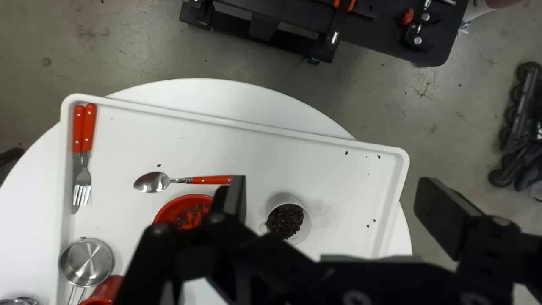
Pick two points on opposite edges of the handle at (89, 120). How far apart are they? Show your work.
Physical span: about 8.9 cm
Edges: (87, 150), (91, 103)
Span in the image = sqrt((91 - 87)^2 + (150 - 103)^2) = 47 px
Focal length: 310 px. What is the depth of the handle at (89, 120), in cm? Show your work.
Depth = focal length * physical span / span in the image = 310 * 8.9 / 47 = 58.7 cm
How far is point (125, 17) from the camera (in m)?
1.29
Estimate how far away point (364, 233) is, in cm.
65.8
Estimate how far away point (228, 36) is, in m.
1.31
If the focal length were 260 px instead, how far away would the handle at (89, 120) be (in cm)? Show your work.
Depth = focal length * physical span / span in the image = 260 * 8.9 / 47 = 49.2 cm
